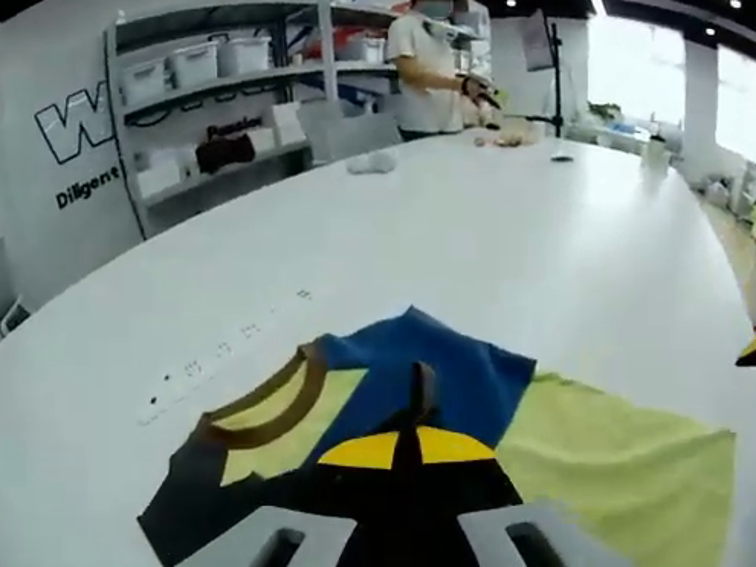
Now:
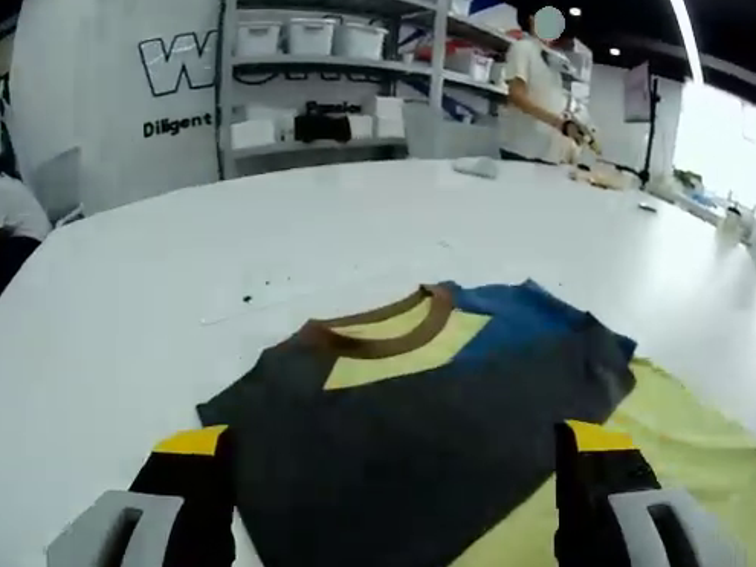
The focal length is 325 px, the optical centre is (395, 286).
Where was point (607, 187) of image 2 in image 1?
[516, 144]
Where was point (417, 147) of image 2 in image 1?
[318, 149]
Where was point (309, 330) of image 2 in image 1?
[202, 427]
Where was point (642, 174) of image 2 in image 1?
[554, 121]
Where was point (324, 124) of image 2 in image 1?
[226, 149]
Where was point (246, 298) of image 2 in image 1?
[153, 400]
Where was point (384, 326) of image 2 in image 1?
[263, 407]
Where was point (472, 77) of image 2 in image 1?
[366, 61]
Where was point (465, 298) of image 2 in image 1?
[340, 353]
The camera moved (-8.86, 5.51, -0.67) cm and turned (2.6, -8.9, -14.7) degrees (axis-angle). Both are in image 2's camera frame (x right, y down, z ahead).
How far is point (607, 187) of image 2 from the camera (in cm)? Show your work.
Match in image 1: (516, 144)
Lens distortion: too large to triangulate
Depth by eye ~ 112.1 cm
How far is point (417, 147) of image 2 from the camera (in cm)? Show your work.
Match in image 1: (318, 149)
Lens distortion: too large to triangulate
Depth by eye ~ 162.2 cm
